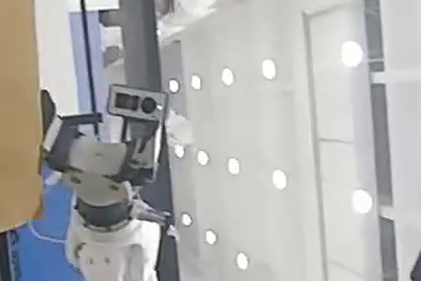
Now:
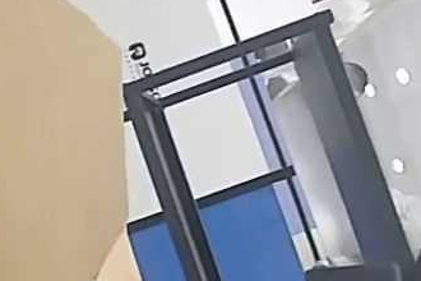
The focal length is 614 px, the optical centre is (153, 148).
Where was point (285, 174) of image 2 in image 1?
[92, 119]
